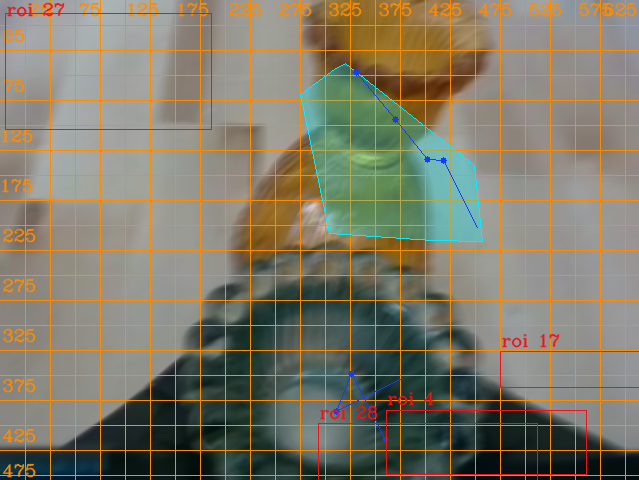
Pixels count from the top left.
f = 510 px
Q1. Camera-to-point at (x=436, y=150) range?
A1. 21.9 centimetres.

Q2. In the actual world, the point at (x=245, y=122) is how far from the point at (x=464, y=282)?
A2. 10.7 centimetres.

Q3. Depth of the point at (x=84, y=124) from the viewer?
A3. 19.8 centimetres.

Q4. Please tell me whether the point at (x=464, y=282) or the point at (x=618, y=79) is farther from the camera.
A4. The point at (x=618, y=79).

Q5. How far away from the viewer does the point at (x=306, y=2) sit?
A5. 26.1 centimetres.

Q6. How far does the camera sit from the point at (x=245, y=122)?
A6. 21.1 centimetres.

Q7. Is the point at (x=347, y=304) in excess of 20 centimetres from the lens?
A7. No.

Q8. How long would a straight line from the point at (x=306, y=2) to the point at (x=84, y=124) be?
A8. 13.1 centimetres.

